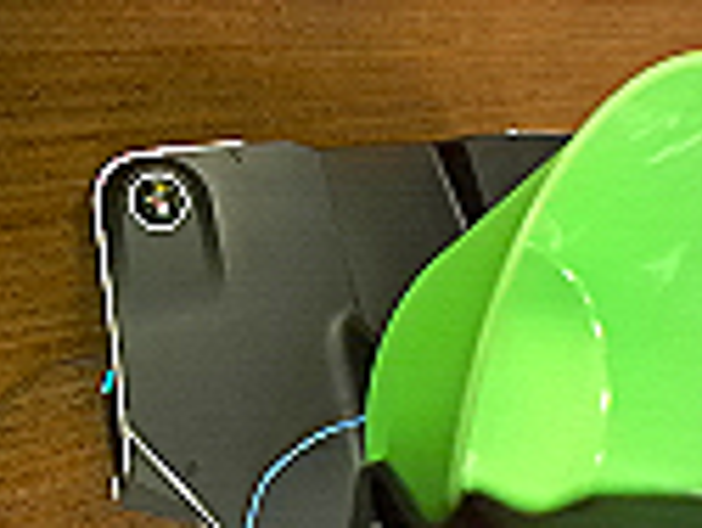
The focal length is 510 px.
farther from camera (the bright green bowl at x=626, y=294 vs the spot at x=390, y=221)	The spot at x=390, y=221
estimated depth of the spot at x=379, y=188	612 millimeters
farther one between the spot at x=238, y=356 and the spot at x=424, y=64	The spot at x=424, y=64
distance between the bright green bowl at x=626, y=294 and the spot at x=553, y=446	58 millimeters
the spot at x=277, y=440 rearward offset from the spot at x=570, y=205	245 millimeters
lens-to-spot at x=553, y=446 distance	184 millimeters
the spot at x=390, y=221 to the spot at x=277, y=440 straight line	278 millimeters
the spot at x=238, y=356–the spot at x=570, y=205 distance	327 millimeters
